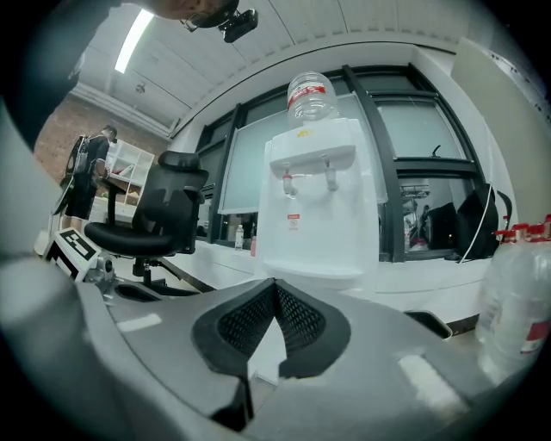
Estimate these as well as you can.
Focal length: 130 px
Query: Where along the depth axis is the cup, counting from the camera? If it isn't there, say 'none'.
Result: none
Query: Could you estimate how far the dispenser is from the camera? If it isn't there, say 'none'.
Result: ~320 mm
